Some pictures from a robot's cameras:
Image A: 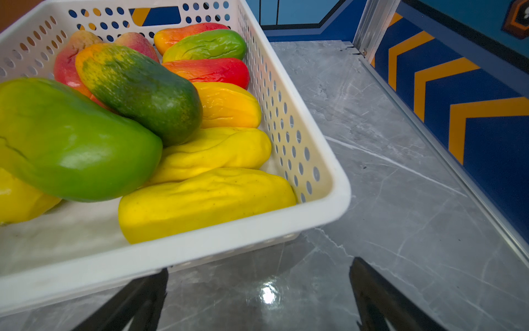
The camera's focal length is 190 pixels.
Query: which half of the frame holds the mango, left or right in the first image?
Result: Left.
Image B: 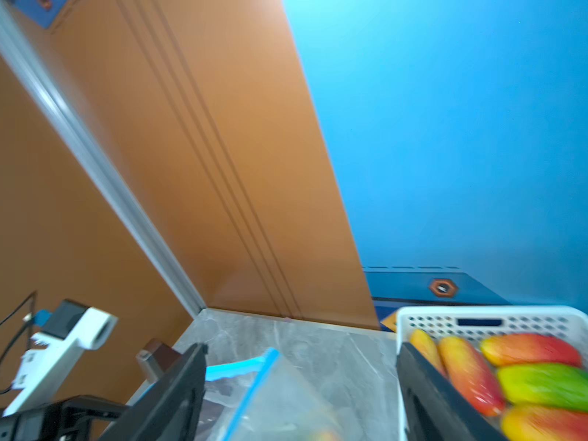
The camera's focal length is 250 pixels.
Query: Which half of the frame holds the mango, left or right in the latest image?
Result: Right.
